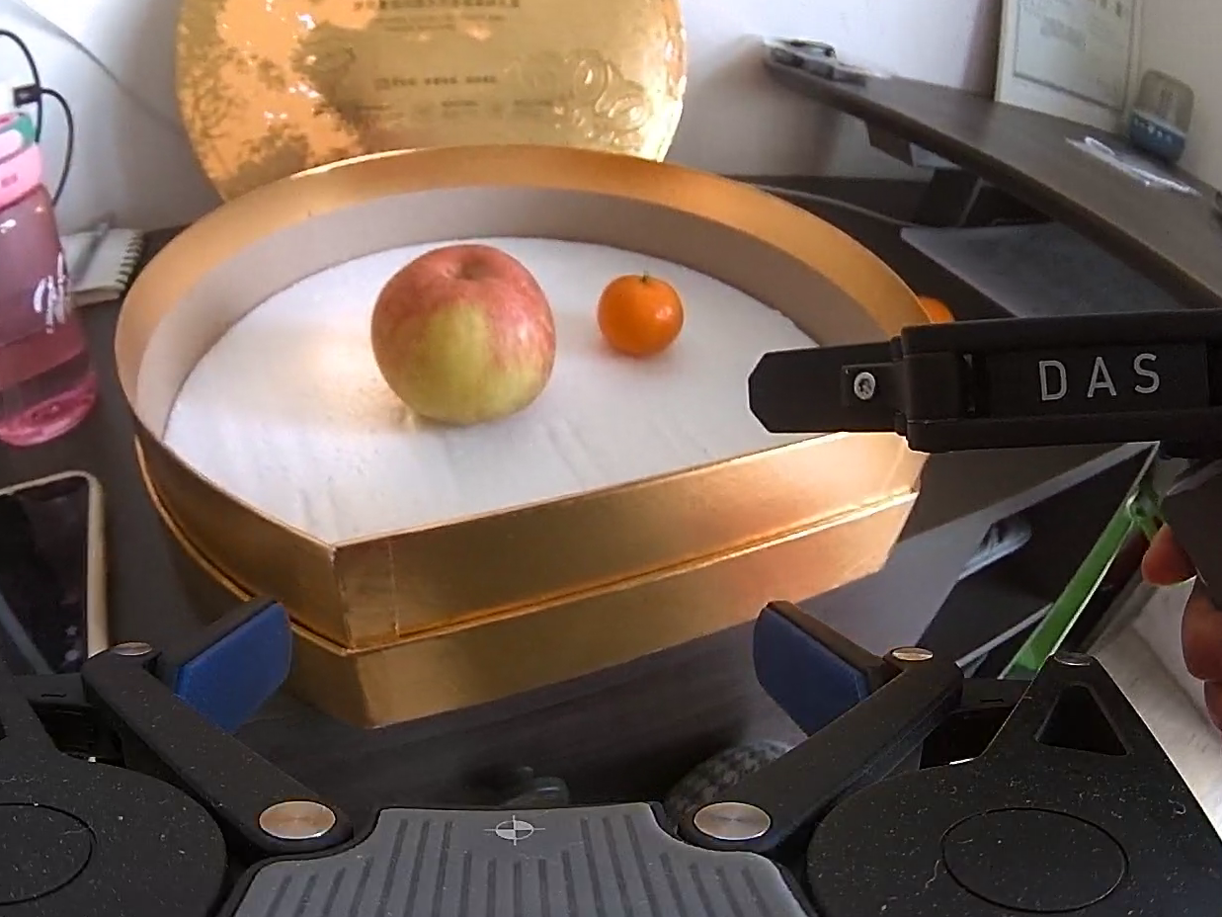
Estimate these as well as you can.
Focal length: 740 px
To be at the spiral notebook seen at [103, 260], must the apple seen at [459, 326] go farther from the camera or closer to it?
Answer: Farther.
So the gripper opens to 1 in. Is the apple seen at [459, 326] narrow enough for it? Answer yes or no.
Answer: No.
To put the spiral notebook seen at [103, 260] where the apple seen at [459, 326] is, should it go right or left in the photo?
Answer: Right.
To get to the gold box seen at [465, 612], does the spiral notebook seen at [103, 260] need to travel up or down in the frame?
Answer: Down.
If the gold box seen at [465, 612] were picked up and set down at the spiral notebook seen at [103, 260], which way would it have moved across the image: left or right?
Answer: Left.
The apple seen at [459, 326] stays where it is. Does the gold box seen at [465, 612] need to move up or down in the image to get there?
Answer: Up.
Would a robot that picked up the spiral notebook seen at [103, 260] and carried it to the gold box seen at [465, 612] need to move it farther from the camera or closer to the camera?
Answer: Closer.
